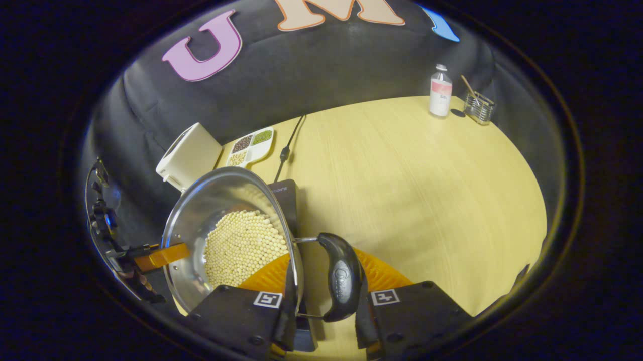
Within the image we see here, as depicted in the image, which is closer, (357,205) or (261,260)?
(261,260)

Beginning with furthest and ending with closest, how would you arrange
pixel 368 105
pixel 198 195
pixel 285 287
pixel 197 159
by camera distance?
1. pixel 368 105
2. pixel 197 159
3. pixel 198 195
4. pixel 285 287

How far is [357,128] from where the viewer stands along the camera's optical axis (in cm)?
39.3

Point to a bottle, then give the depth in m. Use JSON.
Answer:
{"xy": [440, 92], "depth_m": 0.265}

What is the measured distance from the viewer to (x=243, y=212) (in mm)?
224

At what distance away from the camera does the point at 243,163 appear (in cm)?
39.2

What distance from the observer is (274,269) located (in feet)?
0.327

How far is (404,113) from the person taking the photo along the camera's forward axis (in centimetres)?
39.1

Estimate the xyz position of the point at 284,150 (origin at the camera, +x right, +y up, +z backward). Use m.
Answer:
(-0.088, 0.091, -0.363)

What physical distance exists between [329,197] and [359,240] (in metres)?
0.106

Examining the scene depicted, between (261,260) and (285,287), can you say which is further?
(261,260)

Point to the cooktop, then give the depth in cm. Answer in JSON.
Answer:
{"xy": [286, 192], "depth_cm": 25.2}

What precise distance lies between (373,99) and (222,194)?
0.539 m

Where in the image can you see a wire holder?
(478, 107)

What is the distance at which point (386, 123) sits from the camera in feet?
1.245

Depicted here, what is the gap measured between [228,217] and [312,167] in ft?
0.692

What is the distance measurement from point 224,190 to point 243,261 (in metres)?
0.122

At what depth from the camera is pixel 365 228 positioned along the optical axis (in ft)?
0.797

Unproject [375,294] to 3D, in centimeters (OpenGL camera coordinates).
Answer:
(2.8, -6.6, -6.4)

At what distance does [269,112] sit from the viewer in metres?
0.461

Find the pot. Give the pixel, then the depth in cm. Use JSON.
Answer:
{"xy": [210, 200], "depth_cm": 21.8}
